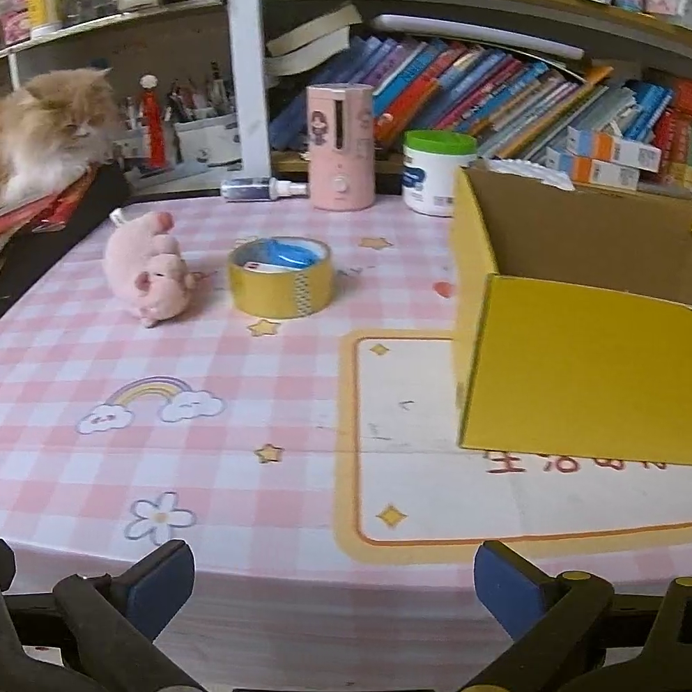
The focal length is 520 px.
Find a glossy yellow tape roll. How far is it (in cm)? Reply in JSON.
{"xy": [279, 278], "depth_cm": 39.7}
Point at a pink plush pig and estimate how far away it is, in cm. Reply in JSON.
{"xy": [150, 271], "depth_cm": 39.6}
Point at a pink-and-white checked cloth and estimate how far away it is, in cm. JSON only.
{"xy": [225, 449], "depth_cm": 31.2}
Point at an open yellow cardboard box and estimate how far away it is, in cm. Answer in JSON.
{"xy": [621, 380], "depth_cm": 25.5}
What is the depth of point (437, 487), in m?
0.29
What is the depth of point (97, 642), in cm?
6.6
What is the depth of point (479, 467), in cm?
29.6
